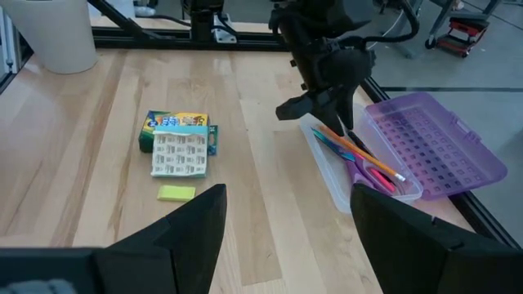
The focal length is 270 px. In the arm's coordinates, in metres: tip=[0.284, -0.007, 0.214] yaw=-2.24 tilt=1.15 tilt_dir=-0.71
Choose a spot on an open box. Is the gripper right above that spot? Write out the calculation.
Open box: pixel (359, 155)
Spot straight below the gripper: below the image
Error right in the image ≈ 0.171 m
Error up in the image ≈ 0.243 m
Image right, in the arm's axes = (cos(yaw), sin(yaw)) = (cos(-2.24), sin(-2.24)) = (-0.620, -0.784)
Image up, in the arm's axes = (-sin(yaw), cos(yaw)) = (0.784, -0.620)
Move = error right × image right + error up × image up = 0.171 × (-0.620, -0.784) + 0.243 × (0.784, -0.620) = (0.084, -0.285) m
New position = tip + move = (0.284, -0.007) + (0.084, -0.285) = (0.368, -0.292) m
Distance to move = √(0.084² + (-0.285)²) = 0.297 m
Lined up (within 0.02 m)? 0.297 ≥ 0.02, so no
